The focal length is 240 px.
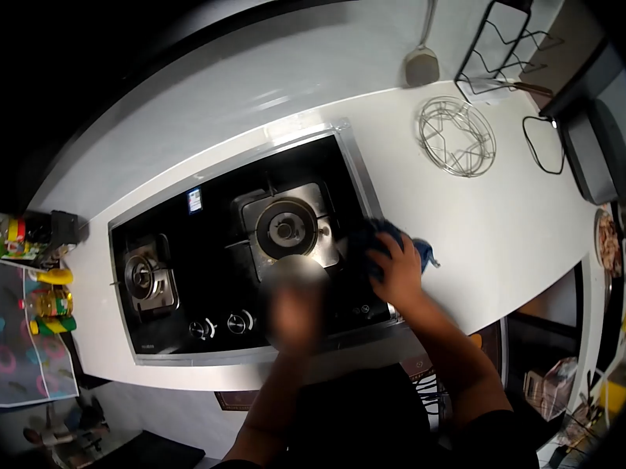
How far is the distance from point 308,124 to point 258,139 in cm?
12.7

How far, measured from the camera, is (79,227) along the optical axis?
1.854ft

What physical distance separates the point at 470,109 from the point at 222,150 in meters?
0.629

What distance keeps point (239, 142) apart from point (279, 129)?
0.110 m

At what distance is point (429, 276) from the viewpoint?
521mm

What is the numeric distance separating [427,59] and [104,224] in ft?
3.431

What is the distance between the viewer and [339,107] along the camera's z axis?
59.6 cm

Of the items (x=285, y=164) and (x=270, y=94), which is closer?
(x=270, y=94)

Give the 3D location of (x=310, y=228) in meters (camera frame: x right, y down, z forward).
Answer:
(-0.005, -0.011, 0.456)

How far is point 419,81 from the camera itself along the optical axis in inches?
16.63

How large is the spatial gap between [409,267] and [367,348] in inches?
8.05

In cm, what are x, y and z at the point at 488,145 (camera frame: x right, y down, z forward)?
(43.1, -21.3, 44.2)

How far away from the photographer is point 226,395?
120.9cm

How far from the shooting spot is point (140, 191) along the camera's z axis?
1.894 ft

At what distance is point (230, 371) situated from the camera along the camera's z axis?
0.499 m

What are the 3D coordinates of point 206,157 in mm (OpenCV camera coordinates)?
(-277, -203, 564)

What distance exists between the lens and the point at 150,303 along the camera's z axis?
501 millimetres

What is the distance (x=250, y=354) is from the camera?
1.598 feet

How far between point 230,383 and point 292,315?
0.327m
